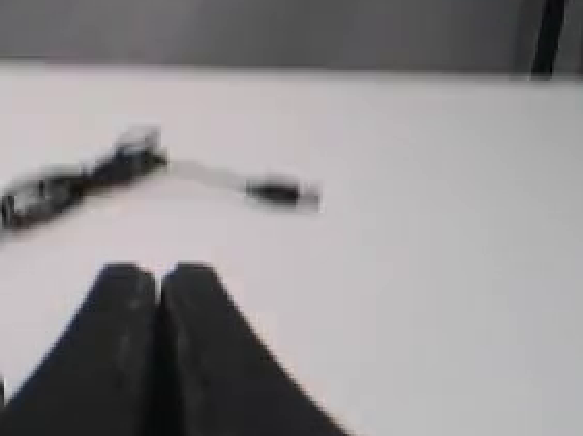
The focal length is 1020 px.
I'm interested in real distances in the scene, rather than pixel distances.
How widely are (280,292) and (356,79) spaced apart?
265 millimetres

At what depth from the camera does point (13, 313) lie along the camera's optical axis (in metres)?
0.468

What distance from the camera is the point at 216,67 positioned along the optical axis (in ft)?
3.843

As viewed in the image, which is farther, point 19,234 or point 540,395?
point 19,234

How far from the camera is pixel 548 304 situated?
51.8 centimetres

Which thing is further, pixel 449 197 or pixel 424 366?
pixel 449 197

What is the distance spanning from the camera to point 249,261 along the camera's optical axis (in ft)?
1.715

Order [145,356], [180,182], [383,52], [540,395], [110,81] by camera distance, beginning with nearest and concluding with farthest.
[145,356]
[540,395]
[180,182]
[110,81]
[383,52]

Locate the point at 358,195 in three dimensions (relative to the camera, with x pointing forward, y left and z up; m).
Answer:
(0.589, -0.037, 0.013)

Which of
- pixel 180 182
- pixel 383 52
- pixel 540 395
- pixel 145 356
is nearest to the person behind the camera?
pixel 145 356

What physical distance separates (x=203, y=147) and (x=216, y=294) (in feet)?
1.703

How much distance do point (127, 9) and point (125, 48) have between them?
0.048 metres

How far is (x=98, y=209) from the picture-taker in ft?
1.805

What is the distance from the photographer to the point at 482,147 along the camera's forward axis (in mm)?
651

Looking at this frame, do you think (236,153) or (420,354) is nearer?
(420,354)

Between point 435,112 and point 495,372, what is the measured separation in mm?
258

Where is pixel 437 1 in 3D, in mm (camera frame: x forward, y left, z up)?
(1147, -161, 241)

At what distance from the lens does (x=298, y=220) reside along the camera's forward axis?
559 mm

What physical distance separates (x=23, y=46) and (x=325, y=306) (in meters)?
0.759

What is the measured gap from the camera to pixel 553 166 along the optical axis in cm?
63.8

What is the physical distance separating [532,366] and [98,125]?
11.81 inches

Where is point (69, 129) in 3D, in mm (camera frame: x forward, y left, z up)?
(627, 139, 55)

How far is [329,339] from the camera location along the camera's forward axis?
0.476 m
